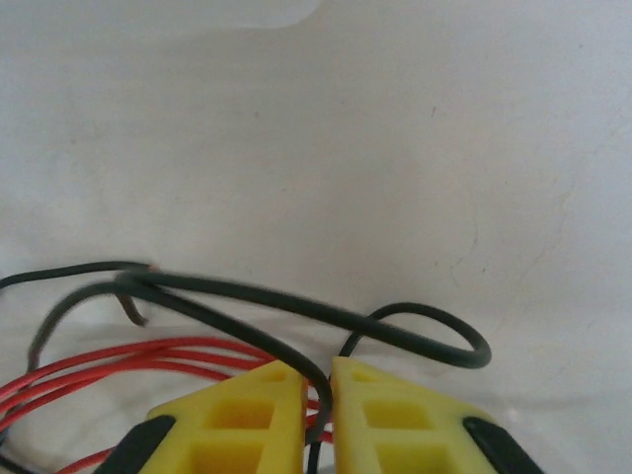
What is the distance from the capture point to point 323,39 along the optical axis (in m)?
0.11

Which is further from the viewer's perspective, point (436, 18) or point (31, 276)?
point (31, 276)

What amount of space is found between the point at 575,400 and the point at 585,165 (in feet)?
0.23

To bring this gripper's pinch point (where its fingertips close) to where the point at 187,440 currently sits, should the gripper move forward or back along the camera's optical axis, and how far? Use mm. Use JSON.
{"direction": "back", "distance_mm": 36}

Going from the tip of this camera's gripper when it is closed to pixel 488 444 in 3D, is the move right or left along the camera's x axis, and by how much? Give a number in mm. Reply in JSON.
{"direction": "right", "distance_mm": 24}

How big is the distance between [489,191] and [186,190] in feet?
0.31

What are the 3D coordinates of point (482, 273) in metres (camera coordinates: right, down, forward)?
(0.050, 0.011, 0.115)

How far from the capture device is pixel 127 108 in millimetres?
124

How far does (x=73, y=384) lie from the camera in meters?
0.13

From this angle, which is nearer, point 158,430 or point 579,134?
point 158,430

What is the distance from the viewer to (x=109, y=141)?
0.13 metres

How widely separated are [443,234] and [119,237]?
10.6 cm

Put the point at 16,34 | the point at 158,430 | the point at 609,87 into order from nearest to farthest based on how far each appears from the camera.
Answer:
1. the point at 158,430
2. the point at 609,87
3. the point at 16,34

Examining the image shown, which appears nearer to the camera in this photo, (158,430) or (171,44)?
(158,430)

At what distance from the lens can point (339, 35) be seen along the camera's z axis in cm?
11.2

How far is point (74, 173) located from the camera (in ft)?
0.43

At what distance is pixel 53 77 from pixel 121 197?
0.04 meters

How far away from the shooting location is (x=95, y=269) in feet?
0.43

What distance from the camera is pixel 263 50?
116 mm

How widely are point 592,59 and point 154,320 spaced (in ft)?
0.51

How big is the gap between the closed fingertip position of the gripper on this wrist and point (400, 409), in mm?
26

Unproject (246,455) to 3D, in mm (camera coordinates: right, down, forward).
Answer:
(-11, 34, 60)

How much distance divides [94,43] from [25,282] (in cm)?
8.7

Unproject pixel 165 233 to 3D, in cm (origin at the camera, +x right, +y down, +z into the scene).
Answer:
(-4.9, -0.1, 12.8)

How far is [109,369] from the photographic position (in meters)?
0.13

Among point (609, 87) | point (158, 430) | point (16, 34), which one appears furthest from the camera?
point (16, 34)

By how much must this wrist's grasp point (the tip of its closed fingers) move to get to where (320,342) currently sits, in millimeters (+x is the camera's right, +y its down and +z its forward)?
(1, 0, 31)
